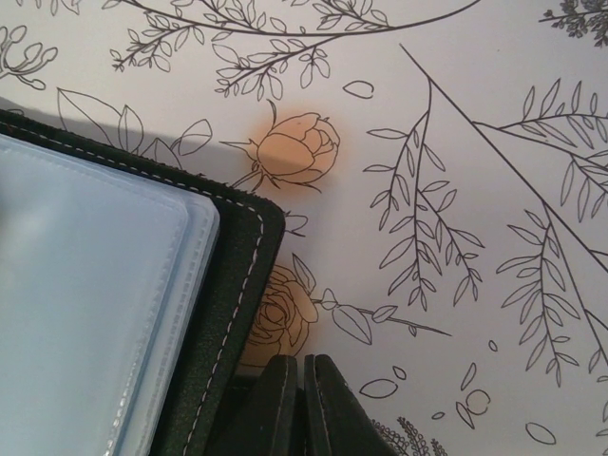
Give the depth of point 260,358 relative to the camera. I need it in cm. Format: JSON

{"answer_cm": 9.8}

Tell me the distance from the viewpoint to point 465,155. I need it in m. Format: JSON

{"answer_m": 0.094}

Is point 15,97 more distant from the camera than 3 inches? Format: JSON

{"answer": true}

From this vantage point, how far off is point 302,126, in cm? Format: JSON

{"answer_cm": 9.6}

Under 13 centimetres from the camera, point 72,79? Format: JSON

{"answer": true}

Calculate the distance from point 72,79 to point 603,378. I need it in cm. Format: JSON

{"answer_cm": 14.5}

